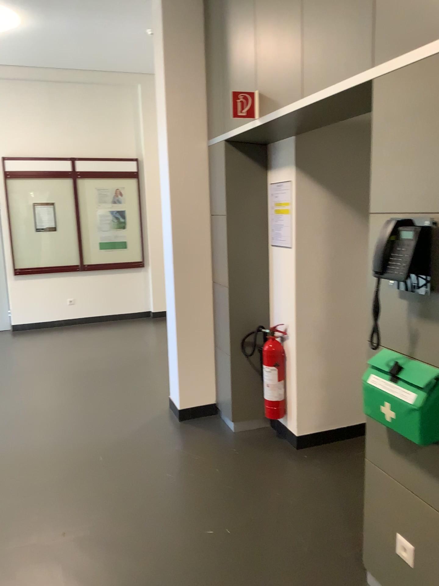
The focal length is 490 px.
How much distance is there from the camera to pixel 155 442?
3438mm

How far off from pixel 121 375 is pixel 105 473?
6.06 feet

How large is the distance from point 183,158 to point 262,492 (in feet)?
7.62

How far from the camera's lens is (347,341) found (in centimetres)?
333

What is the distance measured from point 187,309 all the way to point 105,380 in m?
1.47

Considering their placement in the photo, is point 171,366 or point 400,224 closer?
point 400,224

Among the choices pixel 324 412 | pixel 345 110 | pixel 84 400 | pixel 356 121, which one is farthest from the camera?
pixel 84 400

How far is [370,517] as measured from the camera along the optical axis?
6.70ft

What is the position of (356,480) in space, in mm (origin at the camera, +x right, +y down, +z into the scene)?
(821, 1152, 2889)

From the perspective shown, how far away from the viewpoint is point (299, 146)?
2992 millimetres

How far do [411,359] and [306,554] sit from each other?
1.18m

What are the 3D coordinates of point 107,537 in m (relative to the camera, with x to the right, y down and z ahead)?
(-0.56, 1.26, 2.44)

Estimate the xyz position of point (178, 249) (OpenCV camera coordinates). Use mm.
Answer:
(-308, -284, 3732)

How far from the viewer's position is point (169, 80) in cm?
347

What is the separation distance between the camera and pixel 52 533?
249 centimetres

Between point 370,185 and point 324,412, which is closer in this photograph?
point 370,185

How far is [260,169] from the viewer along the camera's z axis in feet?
10.9

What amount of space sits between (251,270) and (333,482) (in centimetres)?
146

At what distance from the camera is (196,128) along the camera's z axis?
3527 mm

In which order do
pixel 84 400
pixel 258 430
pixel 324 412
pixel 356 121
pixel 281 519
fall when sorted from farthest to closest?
1. pixel 84 400
2. pixel 258 430
3. pixel 324 412
4. pixel 356 121
5. pixel 281 519

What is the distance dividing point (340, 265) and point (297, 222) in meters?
0.45

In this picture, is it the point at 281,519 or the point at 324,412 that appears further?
the point at 324,412

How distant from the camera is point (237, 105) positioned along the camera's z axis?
278 centimetres
